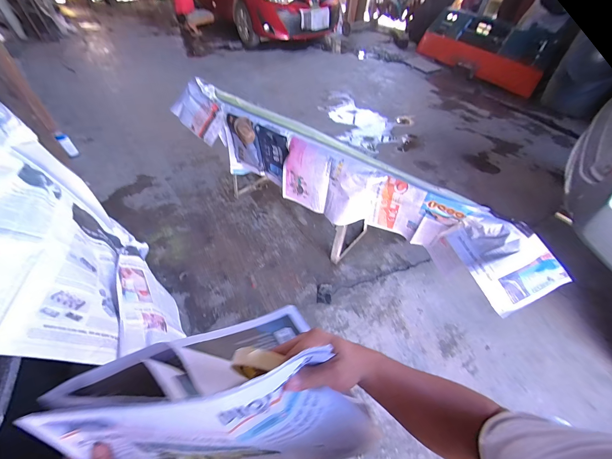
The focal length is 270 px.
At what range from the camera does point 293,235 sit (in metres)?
1.897

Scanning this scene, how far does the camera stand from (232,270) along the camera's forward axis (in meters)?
1.664

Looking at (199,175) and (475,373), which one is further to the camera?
(199,175)

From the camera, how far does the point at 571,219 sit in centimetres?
159.7

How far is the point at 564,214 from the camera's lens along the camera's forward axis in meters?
1.633

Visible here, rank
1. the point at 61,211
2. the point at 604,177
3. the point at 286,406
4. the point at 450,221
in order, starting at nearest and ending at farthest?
the point at 286,406, the point at 61,211, the point at 450,221, the point at 604,177

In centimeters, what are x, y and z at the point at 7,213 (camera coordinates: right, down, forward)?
(-75.2, -4.0, 67.4)

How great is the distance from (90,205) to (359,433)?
1.098 m

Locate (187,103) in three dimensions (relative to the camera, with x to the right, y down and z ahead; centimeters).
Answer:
(-75.8, -80.8, 170.9)

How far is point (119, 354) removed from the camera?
2.387ft

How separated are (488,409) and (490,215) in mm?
900

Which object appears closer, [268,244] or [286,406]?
[286,406]

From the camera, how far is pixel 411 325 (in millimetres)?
1585

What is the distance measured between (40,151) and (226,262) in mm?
1032

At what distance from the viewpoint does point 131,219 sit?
1909 millimetres

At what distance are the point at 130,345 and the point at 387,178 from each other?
1109 millimetres

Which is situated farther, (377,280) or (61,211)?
(377,280)

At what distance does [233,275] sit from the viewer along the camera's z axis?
1.648 metres

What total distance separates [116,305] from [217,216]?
48.50 inches

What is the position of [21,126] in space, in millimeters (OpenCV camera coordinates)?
(-801, -290, 753)

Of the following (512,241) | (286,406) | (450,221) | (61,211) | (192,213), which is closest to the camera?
(286,406)

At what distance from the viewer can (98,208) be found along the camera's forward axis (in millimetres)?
988

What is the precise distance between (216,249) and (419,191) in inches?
50.42
